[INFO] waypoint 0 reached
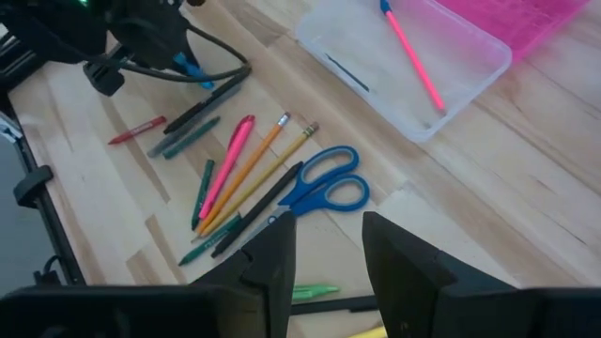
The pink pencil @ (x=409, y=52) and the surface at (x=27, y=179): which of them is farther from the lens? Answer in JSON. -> {"result": "surface at (x=27, y=179)"}
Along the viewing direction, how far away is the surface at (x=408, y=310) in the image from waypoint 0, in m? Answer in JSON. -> {"result_m": 0.072}
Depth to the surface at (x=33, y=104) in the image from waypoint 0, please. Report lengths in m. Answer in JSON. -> {"result_m": 0.493}
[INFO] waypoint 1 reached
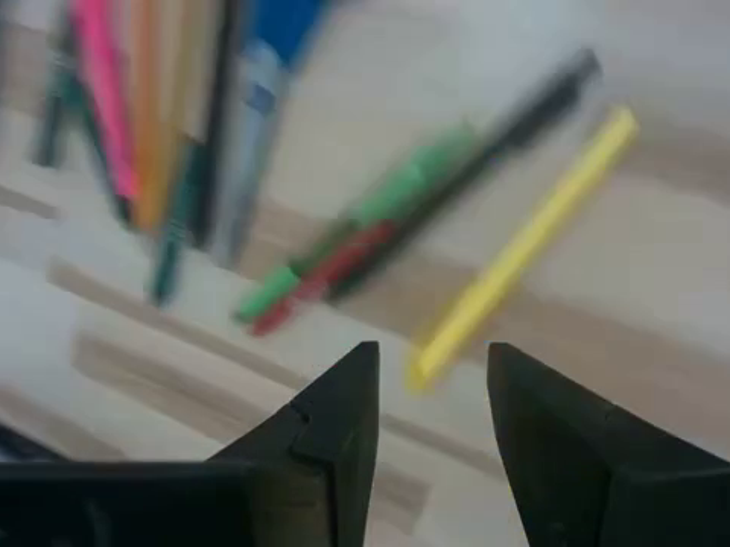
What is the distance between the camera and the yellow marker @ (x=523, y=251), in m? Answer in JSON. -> {"result_m": 0.195}
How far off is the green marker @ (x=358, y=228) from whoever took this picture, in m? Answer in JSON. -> {"result_m": 0.220}
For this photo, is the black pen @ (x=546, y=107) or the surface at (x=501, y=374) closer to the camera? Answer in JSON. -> {"result": "surface at (x=501, y=374)"}
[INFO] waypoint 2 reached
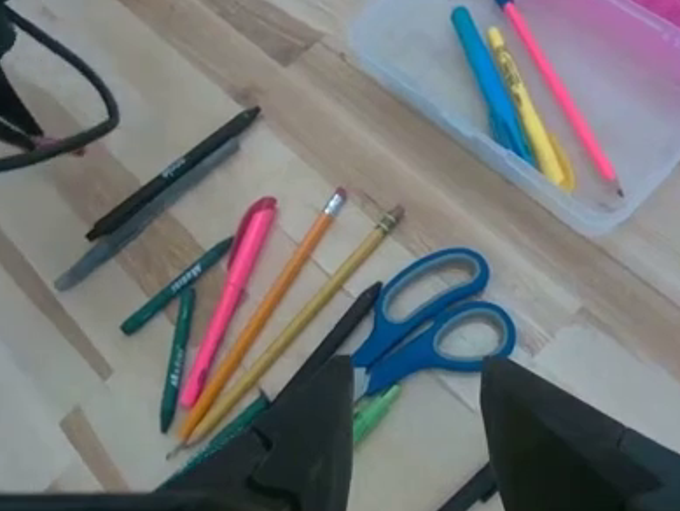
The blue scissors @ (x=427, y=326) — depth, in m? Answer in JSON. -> {"result_m": 0.322}
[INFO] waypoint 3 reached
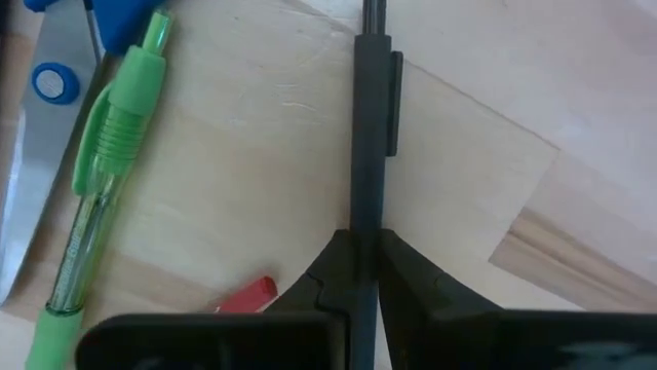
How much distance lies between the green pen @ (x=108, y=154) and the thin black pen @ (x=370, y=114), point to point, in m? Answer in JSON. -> {"result_m": 0.073}
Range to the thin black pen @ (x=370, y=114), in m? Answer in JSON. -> {"result_m": 0.091}
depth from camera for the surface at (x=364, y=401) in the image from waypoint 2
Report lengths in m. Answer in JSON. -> {"result_m": 0.313}
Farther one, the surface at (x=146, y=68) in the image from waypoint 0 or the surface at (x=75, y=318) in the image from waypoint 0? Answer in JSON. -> {"result": "surface at (x=146, y=68) in the image from waypoint 0"}
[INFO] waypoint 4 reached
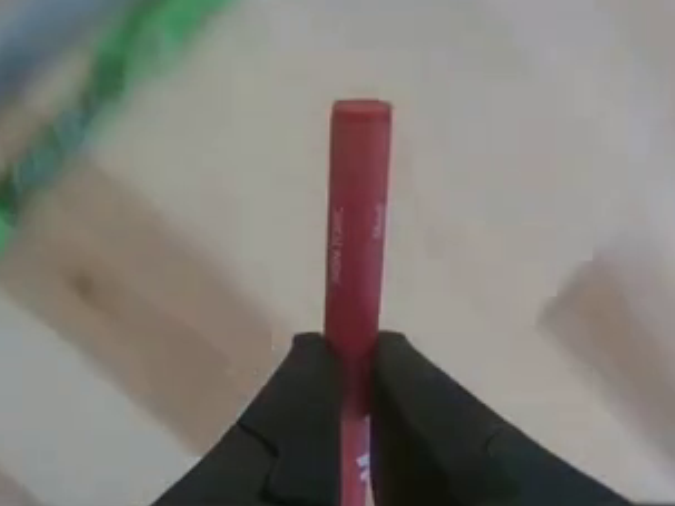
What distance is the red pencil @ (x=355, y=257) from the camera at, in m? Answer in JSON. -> {"result_m": 0.099}
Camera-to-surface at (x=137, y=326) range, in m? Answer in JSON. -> {"result_m": 0.179}
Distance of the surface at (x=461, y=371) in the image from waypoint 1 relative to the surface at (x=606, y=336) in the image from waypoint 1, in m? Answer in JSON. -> {"result_m": 0.060}
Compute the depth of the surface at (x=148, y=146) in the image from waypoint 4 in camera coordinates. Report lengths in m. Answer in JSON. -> {"result_m": 0.170}
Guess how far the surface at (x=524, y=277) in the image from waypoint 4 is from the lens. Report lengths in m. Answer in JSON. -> {"result_m": 0.201}
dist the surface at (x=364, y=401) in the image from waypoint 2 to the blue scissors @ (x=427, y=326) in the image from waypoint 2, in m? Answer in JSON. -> {"result_m": 0.055}
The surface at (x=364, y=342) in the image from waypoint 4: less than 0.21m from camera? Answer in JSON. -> {"result": true}
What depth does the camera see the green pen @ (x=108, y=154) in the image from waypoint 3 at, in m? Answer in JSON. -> {"result_m": 0.091}
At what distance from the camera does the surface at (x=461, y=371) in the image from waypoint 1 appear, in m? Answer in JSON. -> {"result_m": 0.211}
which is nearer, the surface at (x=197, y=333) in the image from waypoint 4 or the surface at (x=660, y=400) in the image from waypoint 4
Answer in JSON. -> {"result": "surface at (x=197, y=333) in the image from waypoint 4"}
